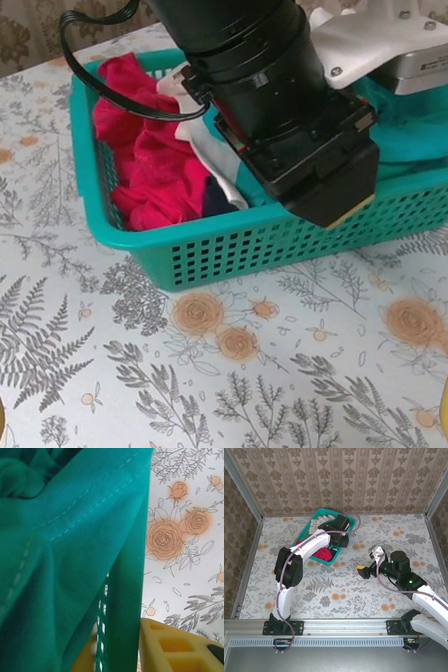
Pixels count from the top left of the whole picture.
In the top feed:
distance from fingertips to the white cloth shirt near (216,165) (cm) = 23.5
